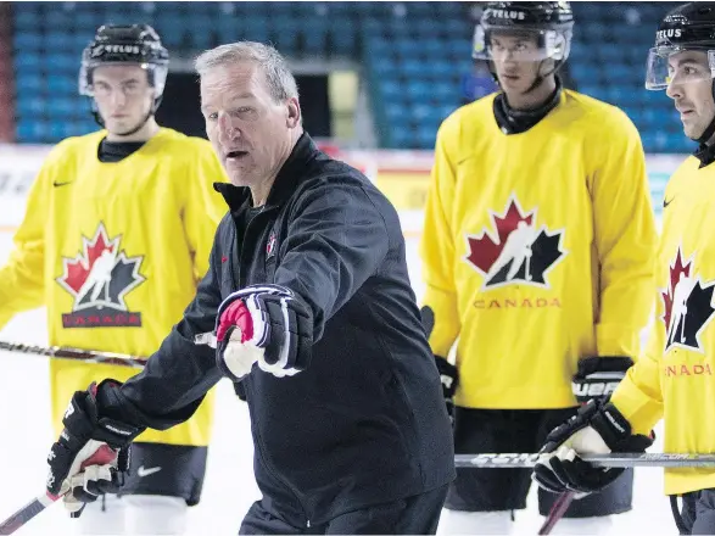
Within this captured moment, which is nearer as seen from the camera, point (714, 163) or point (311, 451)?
point (311, 451)

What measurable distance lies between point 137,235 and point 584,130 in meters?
1.08

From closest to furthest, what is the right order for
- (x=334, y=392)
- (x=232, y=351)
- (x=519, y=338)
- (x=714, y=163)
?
(x=232, y=351), (x=334, y=392), (x=714, y=163), (x=519, y=338)

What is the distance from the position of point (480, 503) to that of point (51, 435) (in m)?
3.05

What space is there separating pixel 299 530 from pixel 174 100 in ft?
64.9

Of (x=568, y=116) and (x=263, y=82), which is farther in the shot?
(x=568, y=116)

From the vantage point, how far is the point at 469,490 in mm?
6230

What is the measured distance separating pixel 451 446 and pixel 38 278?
3.09 meters

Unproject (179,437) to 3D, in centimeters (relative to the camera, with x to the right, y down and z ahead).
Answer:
(-40, 38, 630)

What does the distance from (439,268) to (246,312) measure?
3.16m

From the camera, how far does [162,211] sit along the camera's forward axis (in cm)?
637

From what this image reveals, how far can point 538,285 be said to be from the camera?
6099 mm

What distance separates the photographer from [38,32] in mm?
22768

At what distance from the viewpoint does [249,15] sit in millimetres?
22554

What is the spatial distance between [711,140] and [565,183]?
4.07 ft

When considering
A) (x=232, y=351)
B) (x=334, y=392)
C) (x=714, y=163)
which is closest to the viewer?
(x=232, y=351)

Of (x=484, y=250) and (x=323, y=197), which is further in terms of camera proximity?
(x=484, y=250)

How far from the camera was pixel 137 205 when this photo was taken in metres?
6.43

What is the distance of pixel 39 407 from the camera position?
9.72 meters

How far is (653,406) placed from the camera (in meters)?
5.08

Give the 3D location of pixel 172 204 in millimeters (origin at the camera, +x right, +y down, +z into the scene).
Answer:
(-420, -145, 6378)

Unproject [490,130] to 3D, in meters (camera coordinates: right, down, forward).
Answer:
(0.29, -0.30, 6.25)

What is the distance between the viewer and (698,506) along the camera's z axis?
4679 millimetres
